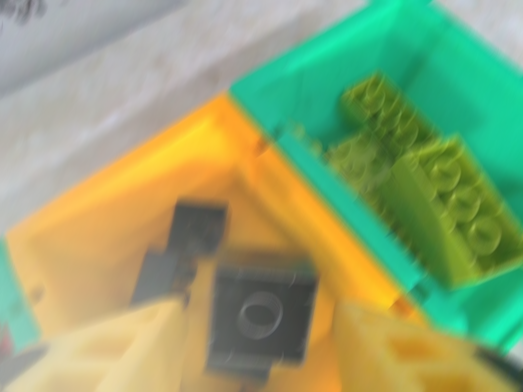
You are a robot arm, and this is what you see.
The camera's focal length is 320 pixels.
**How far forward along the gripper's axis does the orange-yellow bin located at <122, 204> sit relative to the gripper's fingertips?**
7.3 cm

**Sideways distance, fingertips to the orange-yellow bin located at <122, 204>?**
left: 6.8 cm

